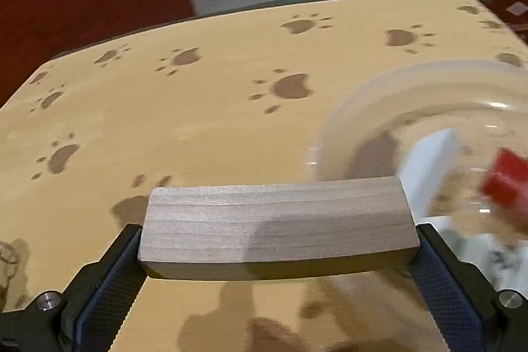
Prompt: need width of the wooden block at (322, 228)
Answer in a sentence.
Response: A gripper closing on the wooden block at (322, 228) needs an opening of about 3.1 centimetres.

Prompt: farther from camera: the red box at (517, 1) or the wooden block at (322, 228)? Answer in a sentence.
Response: In terms of distance to the camera, between the red box at (517, 1) and the wooden block at (322, 228) the larger belongs to the red box.

